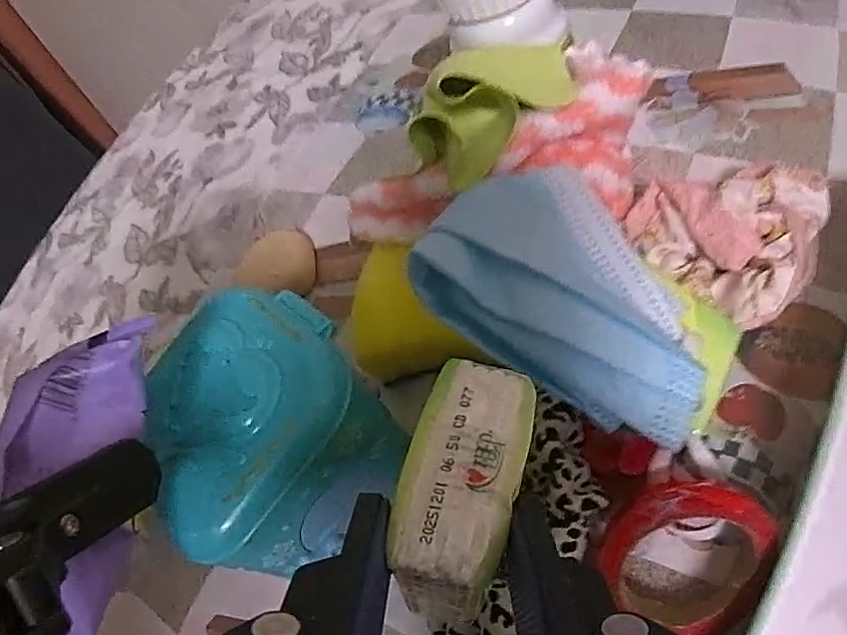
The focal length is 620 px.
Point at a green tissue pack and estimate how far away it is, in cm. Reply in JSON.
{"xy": [464, 475], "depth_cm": 11.7}
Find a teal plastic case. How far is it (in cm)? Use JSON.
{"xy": [250, 423], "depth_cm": 17.4}
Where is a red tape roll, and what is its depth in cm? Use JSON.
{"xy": [689, 545], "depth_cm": 19.2}
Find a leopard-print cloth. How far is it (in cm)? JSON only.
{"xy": [559, 475], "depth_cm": 17.9}
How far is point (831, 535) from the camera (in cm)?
16.9
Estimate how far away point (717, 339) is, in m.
0.199
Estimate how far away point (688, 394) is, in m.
0.162
